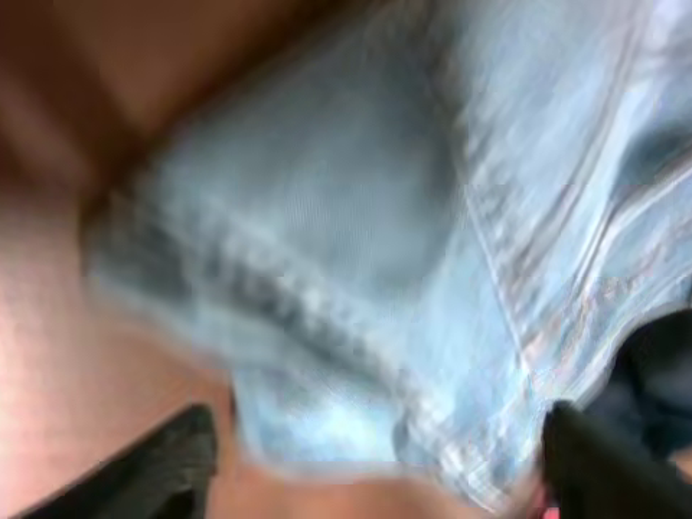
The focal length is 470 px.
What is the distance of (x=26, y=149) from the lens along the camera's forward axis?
3.78 inches

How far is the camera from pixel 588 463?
7.0cm

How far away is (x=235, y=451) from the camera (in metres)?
0.18

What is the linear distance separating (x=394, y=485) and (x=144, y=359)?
197mm

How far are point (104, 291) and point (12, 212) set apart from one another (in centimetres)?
2.8

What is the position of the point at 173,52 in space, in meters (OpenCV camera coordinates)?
(-0.037, -0.045, 0.103)

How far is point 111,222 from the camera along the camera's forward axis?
11.2 cm

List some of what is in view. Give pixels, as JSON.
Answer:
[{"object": "jeans", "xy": [463, 216]}]

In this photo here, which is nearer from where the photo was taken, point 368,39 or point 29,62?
point 29,62

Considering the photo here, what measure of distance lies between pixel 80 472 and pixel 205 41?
0.402 feet

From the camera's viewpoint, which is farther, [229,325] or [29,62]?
[229,325]

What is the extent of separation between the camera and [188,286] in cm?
13.2

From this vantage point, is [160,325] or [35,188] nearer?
[35,188]

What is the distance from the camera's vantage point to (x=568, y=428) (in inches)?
3.02

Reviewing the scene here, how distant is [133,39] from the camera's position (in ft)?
0.32

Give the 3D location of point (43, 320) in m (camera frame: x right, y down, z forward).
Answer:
(-0.070, 0.014, 0.113)

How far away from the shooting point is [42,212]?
103 mm

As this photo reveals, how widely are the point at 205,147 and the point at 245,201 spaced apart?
1.8 centimetres
